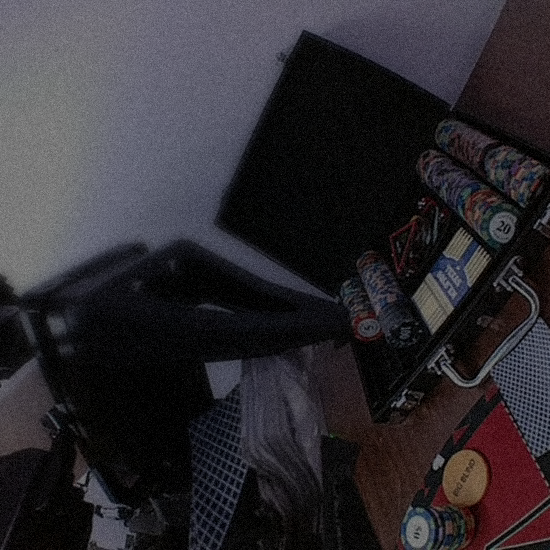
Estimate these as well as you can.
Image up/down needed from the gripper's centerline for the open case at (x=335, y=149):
Up.
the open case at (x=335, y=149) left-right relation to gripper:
Right.
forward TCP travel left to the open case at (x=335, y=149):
0.434m.
